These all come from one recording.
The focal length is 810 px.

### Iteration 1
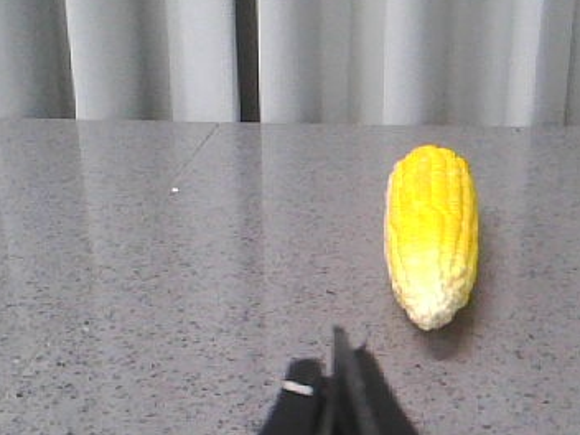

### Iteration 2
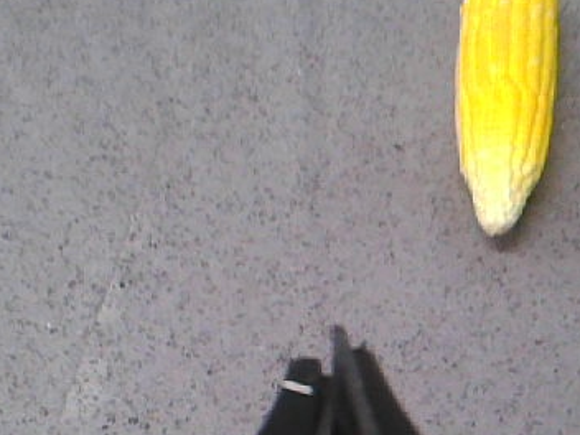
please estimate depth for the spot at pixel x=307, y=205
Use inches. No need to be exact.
That's 15 inches.

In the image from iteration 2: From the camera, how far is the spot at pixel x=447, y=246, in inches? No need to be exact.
15 inches from the camera.

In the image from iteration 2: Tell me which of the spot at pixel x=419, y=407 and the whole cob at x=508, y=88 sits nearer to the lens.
The spot at pixel x=419, y=407 is the nearer one.

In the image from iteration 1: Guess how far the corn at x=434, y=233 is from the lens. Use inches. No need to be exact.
15 inches.

